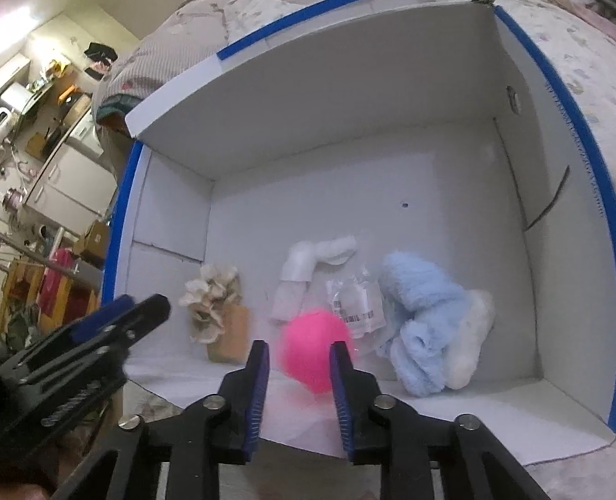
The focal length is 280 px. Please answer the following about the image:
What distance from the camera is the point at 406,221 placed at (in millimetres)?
211

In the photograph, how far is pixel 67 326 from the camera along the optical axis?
14.1cm

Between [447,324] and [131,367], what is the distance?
22.6 centimetres

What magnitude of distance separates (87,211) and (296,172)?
2.582m

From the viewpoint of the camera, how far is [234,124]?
0.784 feet

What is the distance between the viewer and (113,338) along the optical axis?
113mm

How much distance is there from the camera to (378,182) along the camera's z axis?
0.758 feet

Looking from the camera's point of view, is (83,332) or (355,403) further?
(83,332)

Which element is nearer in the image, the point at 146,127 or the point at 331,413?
the point at 331,413

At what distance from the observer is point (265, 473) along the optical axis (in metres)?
0.182

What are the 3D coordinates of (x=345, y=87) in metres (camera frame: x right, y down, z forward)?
(0.030, -0.129, 0.194)

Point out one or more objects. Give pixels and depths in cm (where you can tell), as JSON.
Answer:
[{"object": "pink soft toy", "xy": [314, 351]}, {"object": "light-blue plush", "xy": [431, 319], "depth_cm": 13.9}, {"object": "clear packet", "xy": [355, 303]}]

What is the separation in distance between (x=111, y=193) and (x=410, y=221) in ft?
9.362

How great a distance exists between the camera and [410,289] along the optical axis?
0.490 feet

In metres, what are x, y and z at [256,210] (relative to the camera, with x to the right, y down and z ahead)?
(-0.054, -0.042, 0.290)

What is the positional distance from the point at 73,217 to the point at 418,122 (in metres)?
2.646

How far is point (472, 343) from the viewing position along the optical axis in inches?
5.20

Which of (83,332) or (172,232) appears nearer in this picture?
(83,332)
